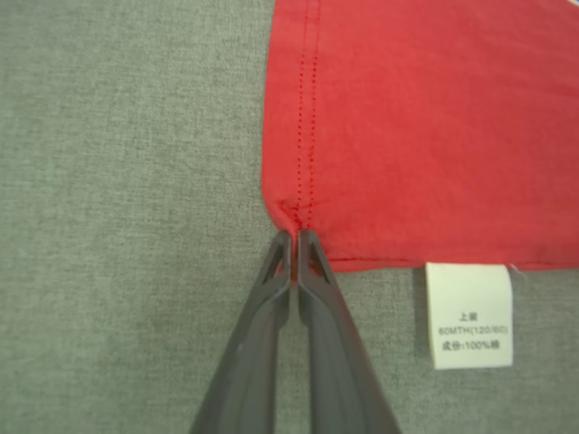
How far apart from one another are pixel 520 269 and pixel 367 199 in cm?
6.0

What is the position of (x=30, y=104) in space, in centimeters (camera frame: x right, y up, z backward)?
(-8.8, 3.8, -9.6)

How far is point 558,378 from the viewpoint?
9.9 cm

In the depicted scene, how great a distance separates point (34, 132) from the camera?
0.094m

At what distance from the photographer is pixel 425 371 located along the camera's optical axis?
0.095 metres

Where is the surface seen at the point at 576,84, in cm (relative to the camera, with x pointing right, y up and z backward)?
(12.3, 5.7, -11.8)

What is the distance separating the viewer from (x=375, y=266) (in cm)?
9.8

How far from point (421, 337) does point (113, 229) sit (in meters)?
0.103

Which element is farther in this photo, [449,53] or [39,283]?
[449,53]

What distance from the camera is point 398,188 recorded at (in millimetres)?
102

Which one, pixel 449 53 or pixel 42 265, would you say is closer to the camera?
pixel 42 265

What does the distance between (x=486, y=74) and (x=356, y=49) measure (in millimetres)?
55

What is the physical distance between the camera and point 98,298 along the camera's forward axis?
8.8cm

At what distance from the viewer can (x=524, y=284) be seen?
10.1 cm

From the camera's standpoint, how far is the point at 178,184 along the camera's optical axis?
0.312 ft

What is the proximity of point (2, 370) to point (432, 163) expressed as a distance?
15.2 cm

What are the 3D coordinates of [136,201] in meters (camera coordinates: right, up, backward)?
(-0.049, 0.005, -0.093)

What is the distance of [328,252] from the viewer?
0.097 meters

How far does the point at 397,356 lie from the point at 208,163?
8.7cm

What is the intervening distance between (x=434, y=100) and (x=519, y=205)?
50 mm
